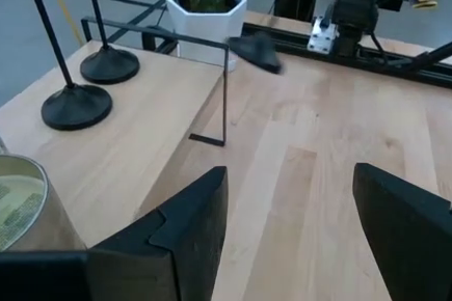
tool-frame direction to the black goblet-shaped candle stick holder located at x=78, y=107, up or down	Down.
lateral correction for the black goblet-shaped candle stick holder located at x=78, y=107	Left.
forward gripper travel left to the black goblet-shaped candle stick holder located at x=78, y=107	22.4 centimeters.
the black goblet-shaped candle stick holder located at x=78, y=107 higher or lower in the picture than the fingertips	Higher.
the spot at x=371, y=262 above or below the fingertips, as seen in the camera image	Below.
